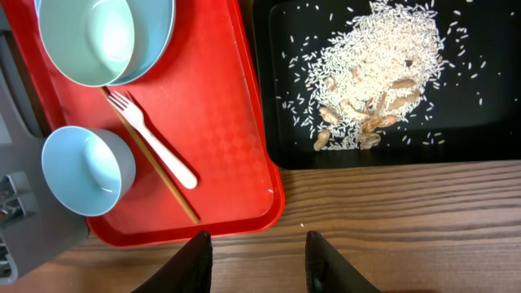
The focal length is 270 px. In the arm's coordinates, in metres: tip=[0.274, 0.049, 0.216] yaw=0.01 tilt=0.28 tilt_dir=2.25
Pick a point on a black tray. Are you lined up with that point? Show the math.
Black tray: at (480, 129)
Where the gripper would land: (293, 136)
Error right in the picture ≈ 0.191 m
Error up in the picture ≈ 0.015 m
Picture right, in the arm's axes = (cos(yaw), sin(yaw)) = (cos(0.01), sin(0.01)) = (1.000, 0.010)
Picture up, in the arm's axes = (-sin(yaw), cos(yaw)) = (-0.010, 1.000)
Move = error right × picture right + error up × picture up = 0.191 × (1.000, 0.010) + 0.015 × (-0.010, 1.000) = (0.191, 0.017) m
Goal = tip + move = (0.274, 0.049) + (0.191, 0.017) = (0.465, 0.066) m
Length of the move = √(0.191² + 0.017²) = 0.192 m
Lined up (within 0.02 m)? 0.192 ≥ 0.02, so no
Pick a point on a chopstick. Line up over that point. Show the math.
Chopstick: at (136, 137)
Where the gripper would land: (293, 136)
Error right in the picture ≈ -0.205 m
Error up in the picture ≈ -0.009 m
Picture right, in the arm's axes = (cos(yaw), sin(yaw)) = (cos(0.01), sin(0.01)) = (1.000, 0.010)
Picture up, in the arm's axes = (-sin(yaw), cos(yaw)) = (-0.010, 1.000)
Move = error right × picture right + error up × picture up = -0.205 × (1.000, 0.010) + (-0.009) × (-0.010, 1.000) = (-0.205, -0.011) m
Goal = tip + move = (0.274, 0.049) + (-0.205, -0.011) = (0.069, 0.038) m
Length of the move = √((-0.205)² + (-0.011)²) = 0.205 m
Already lined up (within 0.02 m)? 0.205 ≥ 0.02, so no
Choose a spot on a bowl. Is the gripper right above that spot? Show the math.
Bowl: at (87, 158)
Where the gripper would land: (293, 136)
Error right in the picture ≈ -0.289 m
Error up in the picture ≈ -0.041 m
Picture right, in the arm's axes = (cos(yaw), sin(yaw)) = (cos(0.01), sin(0.01)) = (1.000, 0.010)
Picture up, in the arm's axes = (-sin(yaw), cos(yaw)) = (-0.010, 1.000)
Move = error right × picture right + error up × picture up = -0.289 × (1.000, 0.010) + (-0.041) × (-0.010, 1.000) = (-0.289, -0.044) m
Goal = tip + move = (0.274, 0.049) + (-0.289, -0.044) = (-0.015, 0.005) m
Length of the move = √((-0.289)² + (-0.044)²) = 0.292 m
Lined up (within 0.02 m)? 0.292 ≥ 0.02, so no
